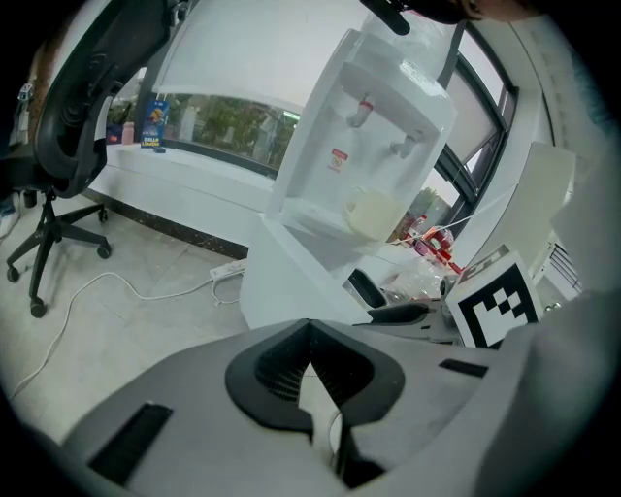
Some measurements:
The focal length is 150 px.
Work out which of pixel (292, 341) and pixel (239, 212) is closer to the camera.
pixel (292, 341)
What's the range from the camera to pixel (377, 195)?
248 millimeters
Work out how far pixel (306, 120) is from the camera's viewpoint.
210 millimeters
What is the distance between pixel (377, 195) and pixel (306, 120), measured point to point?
187 millimeters
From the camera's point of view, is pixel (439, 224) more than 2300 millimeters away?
no
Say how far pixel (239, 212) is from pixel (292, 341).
604 millimeters
